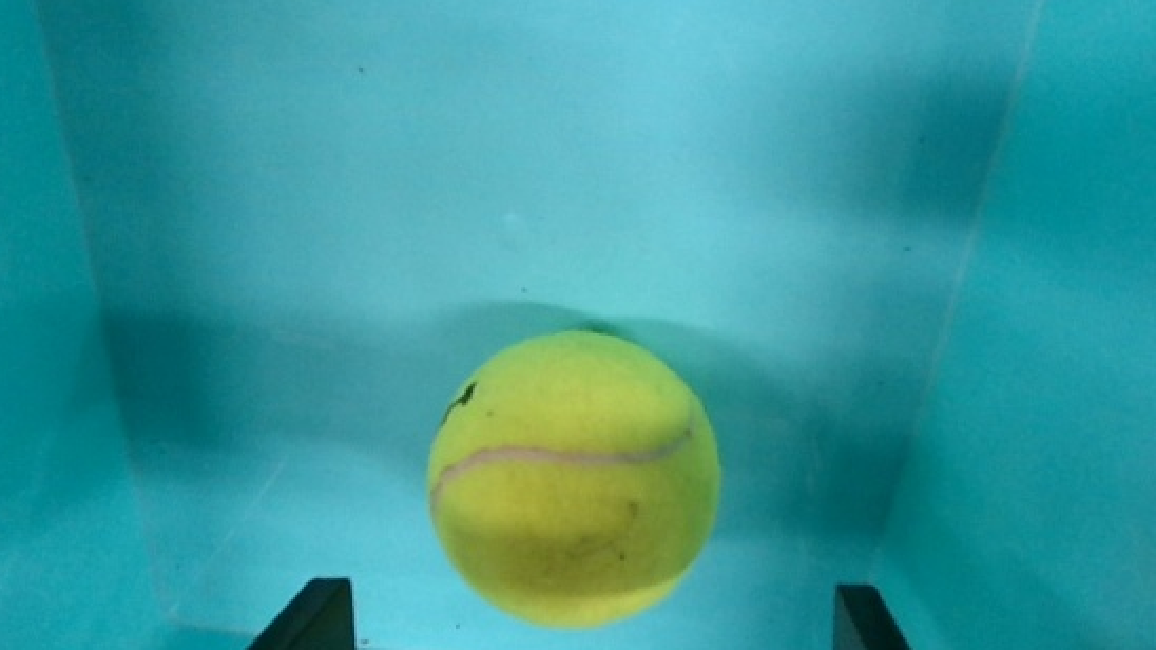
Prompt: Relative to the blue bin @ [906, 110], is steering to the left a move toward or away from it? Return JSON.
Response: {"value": "away from"}

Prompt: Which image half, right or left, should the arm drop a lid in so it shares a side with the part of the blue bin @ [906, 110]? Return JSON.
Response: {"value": "right"}

